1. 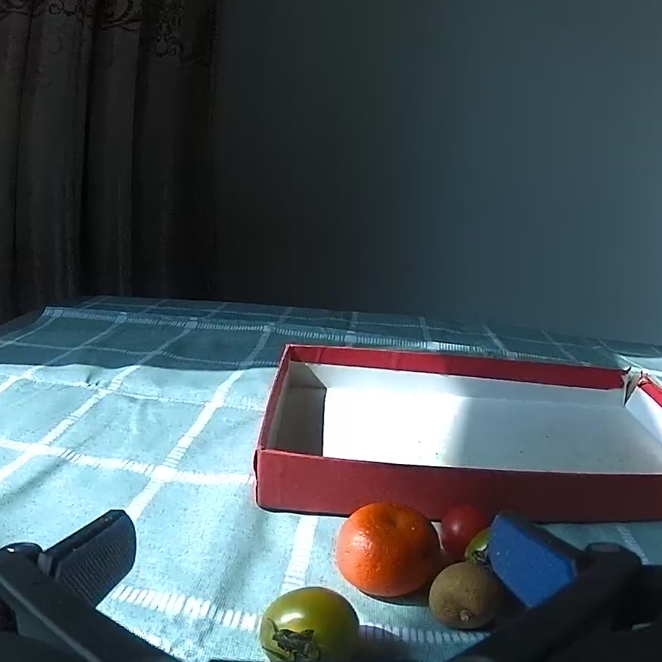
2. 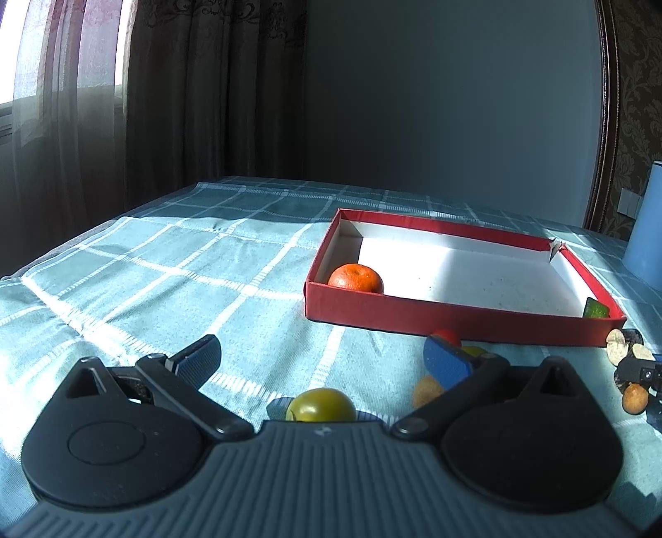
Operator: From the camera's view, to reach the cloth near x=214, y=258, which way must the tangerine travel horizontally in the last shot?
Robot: left
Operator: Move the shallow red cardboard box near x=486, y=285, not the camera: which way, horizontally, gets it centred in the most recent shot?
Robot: left
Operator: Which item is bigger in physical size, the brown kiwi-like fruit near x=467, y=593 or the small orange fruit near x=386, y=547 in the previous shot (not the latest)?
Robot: small orange fruit
